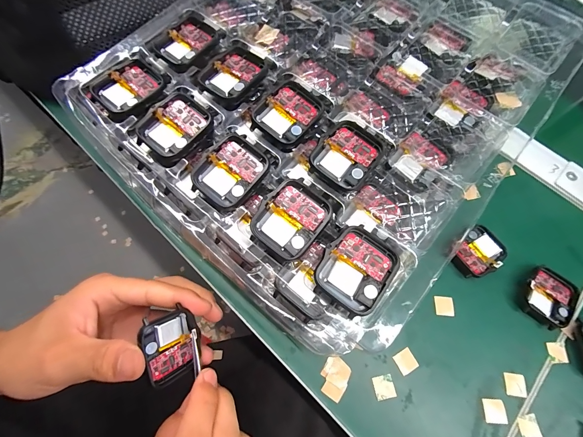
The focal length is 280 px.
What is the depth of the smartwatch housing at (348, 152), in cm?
18.2
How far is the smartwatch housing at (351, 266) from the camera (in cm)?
15.7
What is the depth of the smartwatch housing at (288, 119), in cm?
19.0
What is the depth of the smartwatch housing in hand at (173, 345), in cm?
18.7
